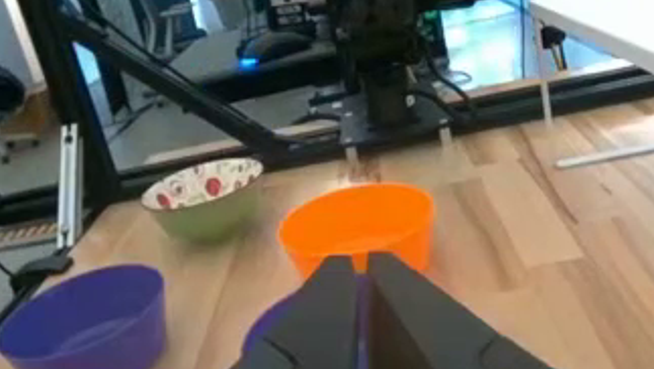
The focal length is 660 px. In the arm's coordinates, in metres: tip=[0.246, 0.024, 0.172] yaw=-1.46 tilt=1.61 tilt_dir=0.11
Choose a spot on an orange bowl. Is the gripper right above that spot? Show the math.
Orange bowl: at (369, 217)
Spot straight below the gripper: below the picture
Gap right in the picture ≈ 0.008 m
Gap up in the picture ≈ 0.395 m
Picture right, in the arm's axes = (cos(yaw), sin(yaw)) = (cos(-1.46), sin(-1.46)) = (0.111, -0.994)
Picture up, in the arm's axes = (-sin(yaw), cos(yaw)) = (0.994, 0.111)
Move = gap right × picture right + gap up × picture up = 0.008 × (0.111, -0.994) + 0.395 × (0.994, 0.111) = (0.394, 0.036) m
Target = tip + move = (0.246, 0.024) + (0.394, 0.036) = (0.640, 0.060) m
Distance to move = √(0.394² + 0.036²) = 0.396 m
Lined up (within 0.02 m)? 0.396 ≥ 0.02, so no
